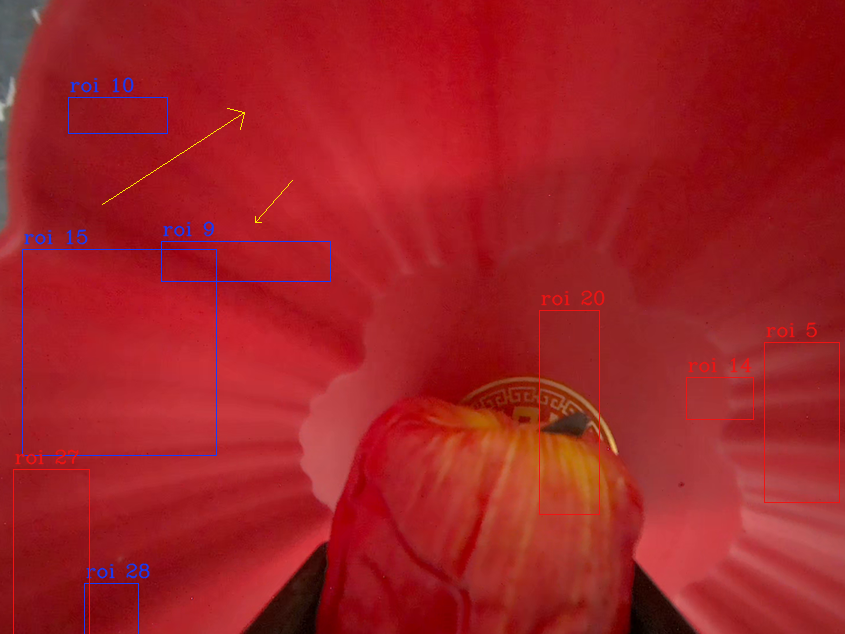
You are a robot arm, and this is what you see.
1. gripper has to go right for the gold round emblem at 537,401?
yes
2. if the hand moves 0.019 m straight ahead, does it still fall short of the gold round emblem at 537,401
yes
